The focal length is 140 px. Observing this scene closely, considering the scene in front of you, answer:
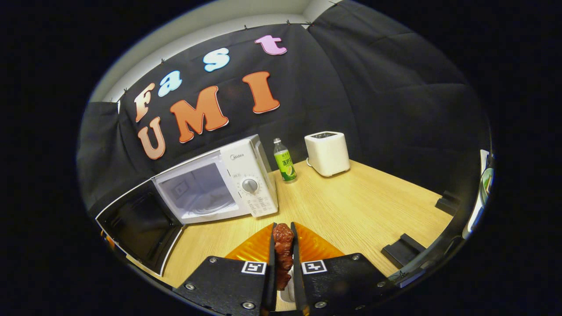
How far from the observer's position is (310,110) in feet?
2.54

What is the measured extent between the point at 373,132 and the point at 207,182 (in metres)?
0.95

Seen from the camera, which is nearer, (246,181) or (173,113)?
(246,181)

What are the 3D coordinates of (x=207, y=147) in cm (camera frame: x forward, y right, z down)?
(75.9, -45.8, -10.0)

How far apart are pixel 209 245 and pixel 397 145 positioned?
0.97 metres

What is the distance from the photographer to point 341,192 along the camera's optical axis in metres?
0.39

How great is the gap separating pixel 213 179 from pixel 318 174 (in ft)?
1.56

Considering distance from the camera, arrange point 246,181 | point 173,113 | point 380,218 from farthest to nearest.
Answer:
point 173,113 → point 246,181 → point 380,218

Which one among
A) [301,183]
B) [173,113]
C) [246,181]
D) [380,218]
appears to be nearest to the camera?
[380,218]

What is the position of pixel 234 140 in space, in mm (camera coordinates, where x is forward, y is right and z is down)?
(773, -277, -143)

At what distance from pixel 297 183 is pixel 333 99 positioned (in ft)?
2.10

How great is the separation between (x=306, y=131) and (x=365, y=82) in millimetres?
522

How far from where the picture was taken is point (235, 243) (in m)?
0.29

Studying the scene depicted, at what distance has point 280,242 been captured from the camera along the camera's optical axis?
8.9cm

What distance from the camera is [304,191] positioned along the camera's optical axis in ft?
1.57

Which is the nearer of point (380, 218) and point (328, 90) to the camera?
point (380, 218)

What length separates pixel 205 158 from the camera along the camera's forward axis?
13.47 inches

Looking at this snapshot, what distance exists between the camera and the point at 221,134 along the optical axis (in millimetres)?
750

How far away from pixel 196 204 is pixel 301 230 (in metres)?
0.56

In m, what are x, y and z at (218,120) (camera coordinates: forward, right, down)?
(0.723, -0.373, -0.271)

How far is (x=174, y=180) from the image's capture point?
455mm

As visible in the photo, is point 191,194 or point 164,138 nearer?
point 191,194

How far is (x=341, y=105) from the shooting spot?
771 mm
